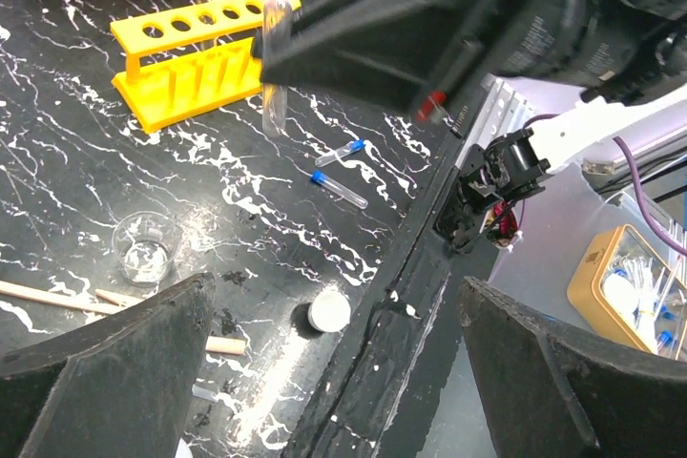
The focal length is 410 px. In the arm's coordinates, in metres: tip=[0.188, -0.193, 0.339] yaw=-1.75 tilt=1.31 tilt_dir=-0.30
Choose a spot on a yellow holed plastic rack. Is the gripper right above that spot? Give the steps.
Yellow holed plastic rack: pixel (172, 90)
Going straight down, the gripper lands at: (203, 362)
Gap right in the picture ~ -0.079 m
Gap up in the picture ~ 0.285 m
Picture right, in the arm's axes = (cos(yaw), sin(yaw)) = (cos(-1.75), sin(-1.75)) = (-0.178, -0.984)
Picture up, in the arm's axes = (-sin(yaw), cos(yaw)) = (0.984, -0.178)
Move = gap right * picture right + gap up * picture up = -0.079 * (-0.178, -0.984) + 0.285 * (0.984, -0.178) = (0.295, 0.027) m
New position = tip + move = (0.188, -0.193) + (0.295, 0.027) = (0.483, -0.166) m
Distance to move = sqrt(0.295**2 + 0.027**2) = 0.296 m
Lined up (within 0.02 m)? 0.296 >= 0.02, so no
